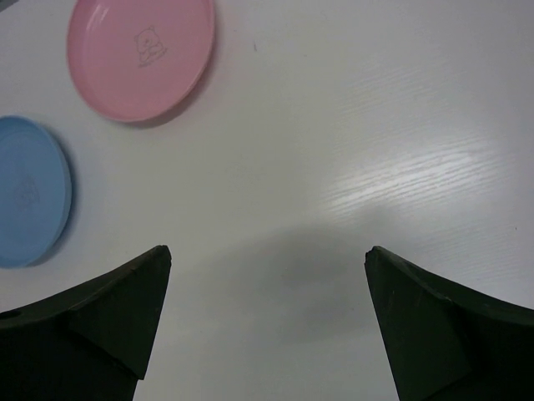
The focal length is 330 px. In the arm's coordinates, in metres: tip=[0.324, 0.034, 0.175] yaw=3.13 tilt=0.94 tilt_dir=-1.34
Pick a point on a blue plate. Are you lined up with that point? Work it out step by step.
Blue plate: pixel (36, 187)
Going straight down, the gripper lands at: (328, 233)
Offset right in the picture ~ -0.390 m
Offset up in the picture ~ 0.059 m
Picture right, in the arm's axes = (cos(yaw), sin(yaw)) = (cos(3.13), sin(3.13)) = (-1.000, 0.012)
Picture up, in the arm's axes = (-sin(yaw), cos(yaw)) = (-0.012, -1.000)
Move = offset right * picture right + offset up * picture up = -0.390 * (-1.000, 0.012) + 0.059 * (-0.012, -1.000) = (0.389, -0.064) m
Goal = tip + move = (0.324, 0.034) + (0.389, -0.064) = (0.713, -0.030) m
Distance to move = sqrt(0.389**2 + (-0.064)**2) = 0.394 m
Lined up (within 0.02 m)? 0.394 >= 0.02, so no
